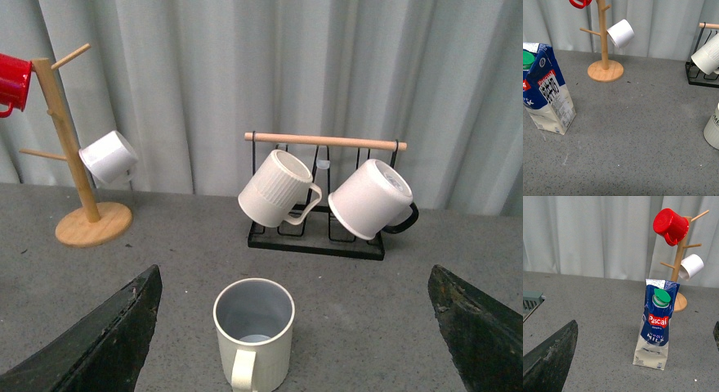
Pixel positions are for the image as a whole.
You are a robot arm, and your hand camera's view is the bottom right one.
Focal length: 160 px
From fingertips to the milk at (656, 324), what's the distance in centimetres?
18.6cm

